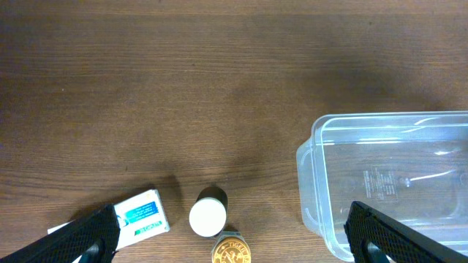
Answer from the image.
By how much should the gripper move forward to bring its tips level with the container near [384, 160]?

~20.5 centimeters

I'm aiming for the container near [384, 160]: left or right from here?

right

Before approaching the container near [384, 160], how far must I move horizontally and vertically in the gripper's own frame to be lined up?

right 20.7 centimeters, down 10.6 centimeters

